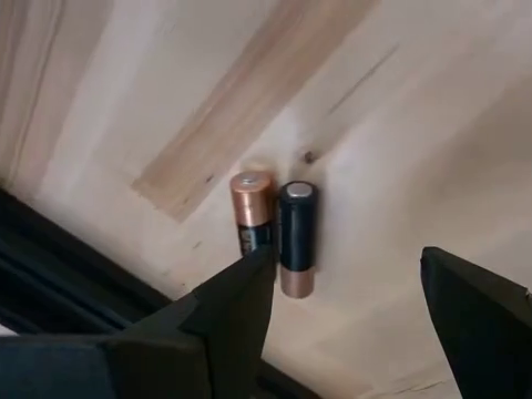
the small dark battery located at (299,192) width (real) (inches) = 0.5
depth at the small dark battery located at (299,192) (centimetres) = 12.2
